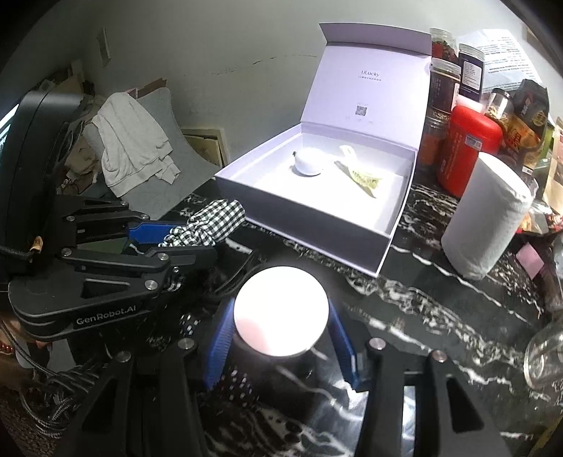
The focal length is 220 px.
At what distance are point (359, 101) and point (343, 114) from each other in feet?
0.135

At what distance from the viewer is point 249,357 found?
0.165 m

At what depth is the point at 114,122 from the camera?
0.603 metres

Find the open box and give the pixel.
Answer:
(318,207)

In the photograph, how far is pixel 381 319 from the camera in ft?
0.584

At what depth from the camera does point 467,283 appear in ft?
0.609

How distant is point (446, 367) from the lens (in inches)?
2.04

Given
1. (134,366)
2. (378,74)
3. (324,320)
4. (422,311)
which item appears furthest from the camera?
(378,74)

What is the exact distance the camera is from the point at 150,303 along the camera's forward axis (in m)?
0.092

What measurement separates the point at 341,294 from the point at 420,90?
36.5cm

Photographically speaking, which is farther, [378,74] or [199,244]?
[378,74]

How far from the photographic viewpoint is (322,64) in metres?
0.357

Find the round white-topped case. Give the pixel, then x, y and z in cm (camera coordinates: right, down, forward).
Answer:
[281, 314], at (0.0, 4.3, 10.4)

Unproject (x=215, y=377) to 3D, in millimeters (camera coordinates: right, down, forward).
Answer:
(-26, 59, 70)

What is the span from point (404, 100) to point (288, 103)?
43.0 centimetres

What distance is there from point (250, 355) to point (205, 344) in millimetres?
111

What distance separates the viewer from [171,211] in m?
0.325

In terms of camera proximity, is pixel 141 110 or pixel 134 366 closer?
pixel 134 366

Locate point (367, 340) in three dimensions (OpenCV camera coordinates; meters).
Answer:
(0.035, 0.045, 0.076)
